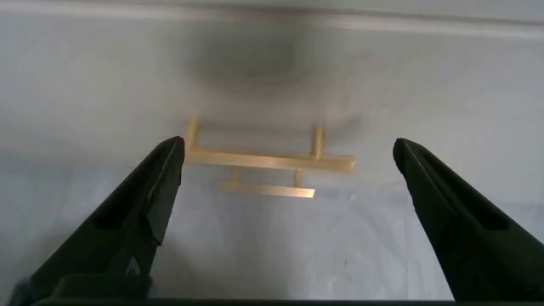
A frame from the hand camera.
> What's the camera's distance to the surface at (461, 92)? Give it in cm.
17.3 cm.
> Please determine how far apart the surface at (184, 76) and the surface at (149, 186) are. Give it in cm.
10.4 cm.
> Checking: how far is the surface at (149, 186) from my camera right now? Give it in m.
0.094 m.
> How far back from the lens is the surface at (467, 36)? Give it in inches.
5.1 in.
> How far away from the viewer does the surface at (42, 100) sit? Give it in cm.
22.4 cm.
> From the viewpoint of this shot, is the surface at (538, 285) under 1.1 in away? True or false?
False.
